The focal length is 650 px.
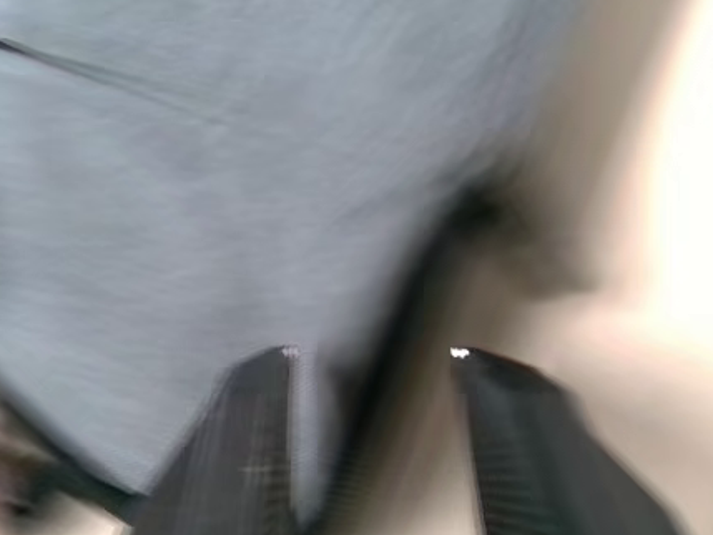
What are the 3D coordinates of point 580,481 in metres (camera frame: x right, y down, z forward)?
(0.023, 0.022, 0.067)

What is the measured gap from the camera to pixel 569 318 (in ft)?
0.386

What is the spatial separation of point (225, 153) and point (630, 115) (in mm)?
78

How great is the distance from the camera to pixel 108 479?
16.1cm

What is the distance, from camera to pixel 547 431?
0.073m

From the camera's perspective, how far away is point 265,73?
0.133 meters

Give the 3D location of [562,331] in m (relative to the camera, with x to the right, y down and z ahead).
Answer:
(0.036, 0.011, 0.117)

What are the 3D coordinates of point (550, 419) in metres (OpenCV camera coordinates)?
(0.022, 0.017, 0.074)

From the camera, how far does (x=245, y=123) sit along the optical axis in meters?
0.134

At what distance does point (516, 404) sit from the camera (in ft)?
0.251

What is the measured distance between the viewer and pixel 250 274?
5.02 inches

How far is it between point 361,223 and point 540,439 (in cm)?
5.4

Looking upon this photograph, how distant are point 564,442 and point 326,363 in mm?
51

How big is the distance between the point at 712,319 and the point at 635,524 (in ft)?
0.187

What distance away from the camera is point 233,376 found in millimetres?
81

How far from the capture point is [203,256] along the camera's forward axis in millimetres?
137
